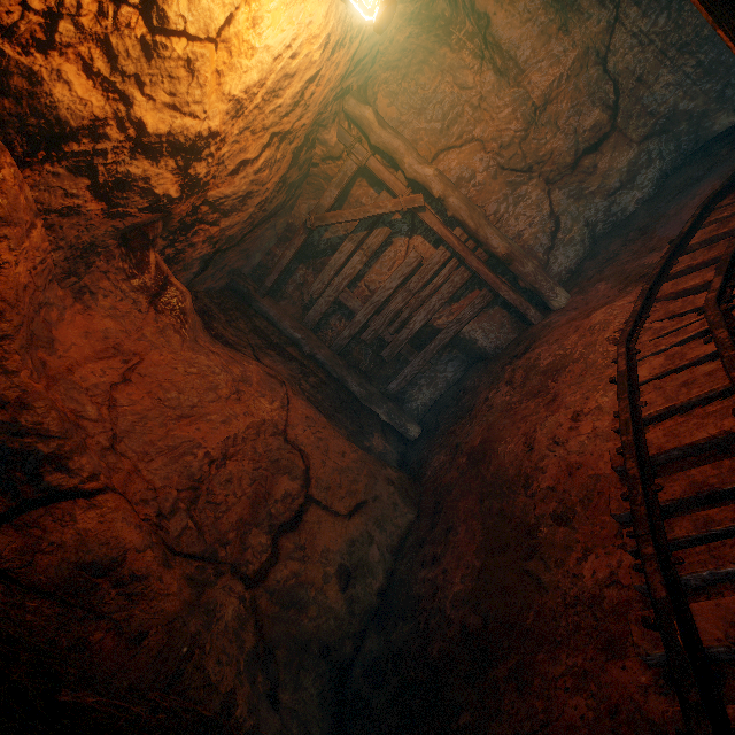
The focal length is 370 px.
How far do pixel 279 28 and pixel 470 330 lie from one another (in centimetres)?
475

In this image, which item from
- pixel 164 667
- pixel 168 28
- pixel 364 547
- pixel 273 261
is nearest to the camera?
pixel 164 667

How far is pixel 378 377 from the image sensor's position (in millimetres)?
7676

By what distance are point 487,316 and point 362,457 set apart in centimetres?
329

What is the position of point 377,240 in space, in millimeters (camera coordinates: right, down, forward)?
(166, -2161, 6258)

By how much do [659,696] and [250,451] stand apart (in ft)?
12.3

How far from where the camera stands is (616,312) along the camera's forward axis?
4066 mm

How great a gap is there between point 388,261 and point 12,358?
5279mm

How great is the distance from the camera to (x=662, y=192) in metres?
5.79

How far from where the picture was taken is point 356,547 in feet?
14.3

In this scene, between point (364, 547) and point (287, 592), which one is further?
point (364, 547)

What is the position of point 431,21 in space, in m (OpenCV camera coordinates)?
(0.85, -4.60, 4.88)

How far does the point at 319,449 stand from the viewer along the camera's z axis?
4.99m

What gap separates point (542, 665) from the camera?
224cm

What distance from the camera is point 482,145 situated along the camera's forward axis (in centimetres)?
591

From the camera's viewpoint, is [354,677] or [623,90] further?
[623,90]

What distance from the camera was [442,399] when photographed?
293 inches

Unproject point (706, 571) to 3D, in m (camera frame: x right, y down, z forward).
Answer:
(1.69, 1.02, 1.83)

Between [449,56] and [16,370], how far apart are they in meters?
6.41

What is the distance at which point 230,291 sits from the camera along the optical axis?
6.84 m

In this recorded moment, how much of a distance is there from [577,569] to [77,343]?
4.63m

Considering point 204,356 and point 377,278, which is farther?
point 377,278

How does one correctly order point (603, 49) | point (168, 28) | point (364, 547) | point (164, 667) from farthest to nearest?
point (603, 49) > point (364, 547) > point (168, 28) > point (164, 667)
